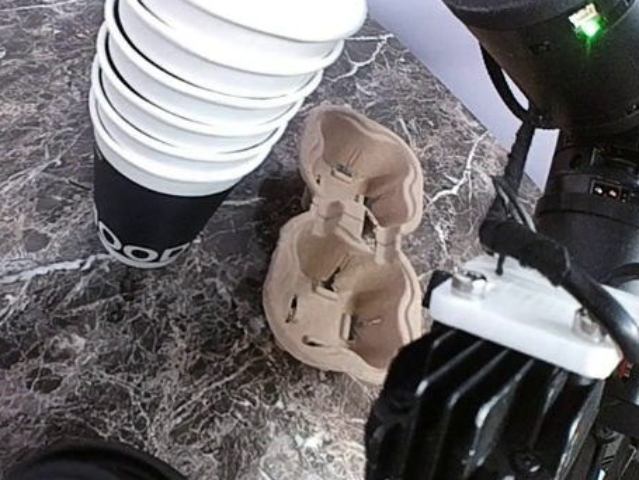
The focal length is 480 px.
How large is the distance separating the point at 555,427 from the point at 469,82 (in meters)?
0.64

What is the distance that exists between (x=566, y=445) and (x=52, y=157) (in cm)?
31.6

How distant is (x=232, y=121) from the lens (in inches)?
6.56

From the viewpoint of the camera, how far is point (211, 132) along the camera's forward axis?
0.17m

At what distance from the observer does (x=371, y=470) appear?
0.240 feet

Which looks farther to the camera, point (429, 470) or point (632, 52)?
point (632, 52)

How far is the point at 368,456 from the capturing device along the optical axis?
7.2 cm

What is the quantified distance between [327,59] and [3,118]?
249 mm

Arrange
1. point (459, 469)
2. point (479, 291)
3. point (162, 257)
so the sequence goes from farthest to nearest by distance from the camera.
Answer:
1. point (162, 257)
2. point (479, 291)
3. point (459, 469)

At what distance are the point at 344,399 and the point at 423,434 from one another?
239 millimetres

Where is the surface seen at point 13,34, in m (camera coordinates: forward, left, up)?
(0.312, 0.244, 0.171)

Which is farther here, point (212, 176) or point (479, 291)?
point (212, 176)

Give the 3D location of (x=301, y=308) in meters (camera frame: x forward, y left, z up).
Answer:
(0.311, 0.012, -0.044)

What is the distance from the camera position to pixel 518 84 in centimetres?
12.5

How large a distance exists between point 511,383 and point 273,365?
0.762 feet

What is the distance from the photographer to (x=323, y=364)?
9.80 inches

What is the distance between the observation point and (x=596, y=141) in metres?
0.14

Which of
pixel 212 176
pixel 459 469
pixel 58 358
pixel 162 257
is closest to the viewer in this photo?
pixel 459 469

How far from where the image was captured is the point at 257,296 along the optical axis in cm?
30.4

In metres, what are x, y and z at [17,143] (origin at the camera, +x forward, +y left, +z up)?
(0.272, 0.199, 0.066)

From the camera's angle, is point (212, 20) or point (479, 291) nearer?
point (479, 291)

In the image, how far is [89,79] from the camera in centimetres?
32.6

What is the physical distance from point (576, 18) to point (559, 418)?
0.08 metres
